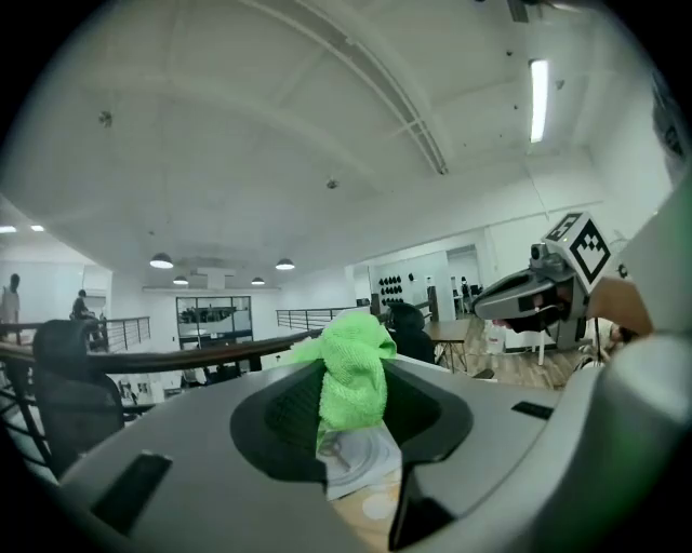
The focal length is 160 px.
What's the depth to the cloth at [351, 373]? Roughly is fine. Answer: approx. 9 centimeters
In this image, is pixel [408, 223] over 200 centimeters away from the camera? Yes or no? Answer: yes
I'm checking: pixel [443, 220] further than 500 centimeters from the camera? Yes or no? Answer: no
